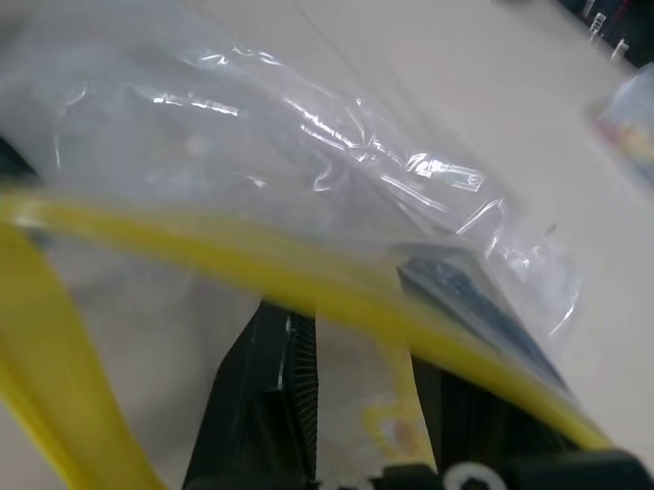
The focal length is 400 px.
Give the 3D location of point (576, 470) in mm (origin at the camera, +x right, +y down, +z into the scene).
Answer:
(32, 28, 50)

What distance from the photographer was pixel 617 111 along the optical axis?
33.1 cm

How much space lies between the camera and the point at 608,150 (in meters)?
0.297

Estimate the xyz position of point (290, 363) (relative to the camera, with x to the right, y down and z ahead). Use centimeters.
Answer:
(-0.5, 1.9, 6.5)

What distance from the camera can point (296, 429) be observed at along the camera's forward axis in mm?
65

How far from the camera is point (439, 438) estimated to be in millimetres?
71

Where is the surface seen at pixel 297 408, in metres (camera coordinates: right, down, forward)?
(-0.004, 0.026, 0.065)

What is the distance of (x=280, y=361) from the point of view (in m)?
0.064

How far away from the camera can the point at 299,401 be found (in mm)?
66

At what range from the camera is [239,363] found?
2.53 inches

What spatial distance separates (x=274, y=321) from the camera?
0.072 metres

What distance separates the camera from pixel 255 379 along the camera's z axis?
62mm

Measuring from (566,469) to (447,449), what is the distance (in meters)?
0.023
